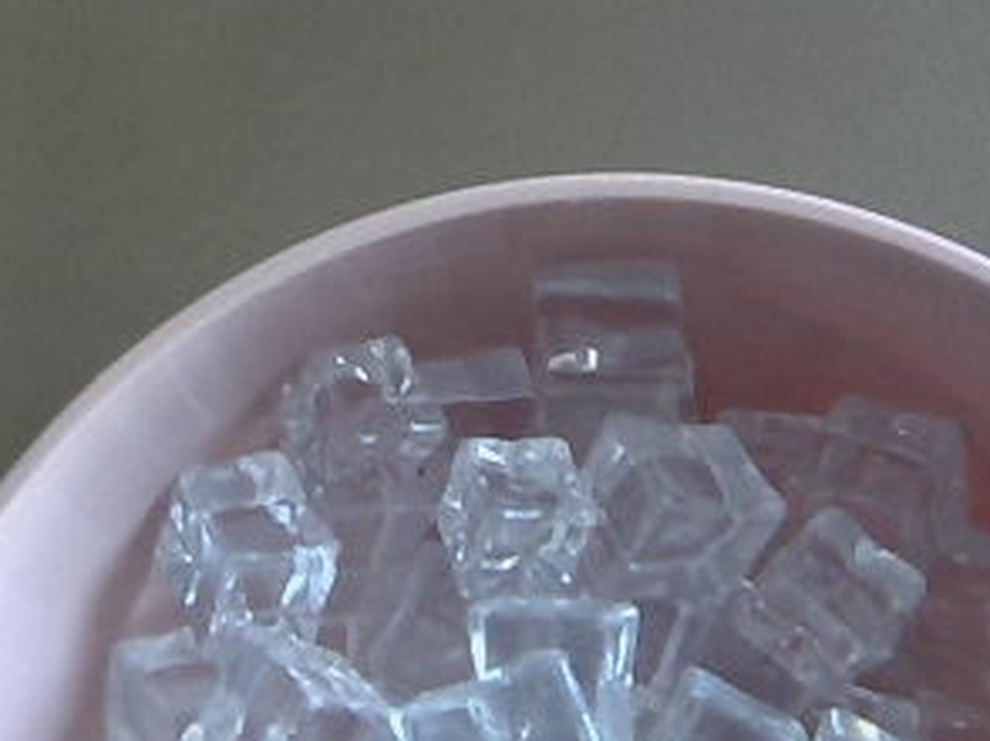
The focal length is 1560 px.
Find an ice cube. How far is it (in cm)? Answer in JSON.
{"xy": [513, 520], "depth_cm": 23.6}
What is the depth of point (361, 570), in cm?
24.3
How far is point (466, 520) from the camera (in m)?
0.24
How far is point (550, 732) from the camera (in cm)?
21.5
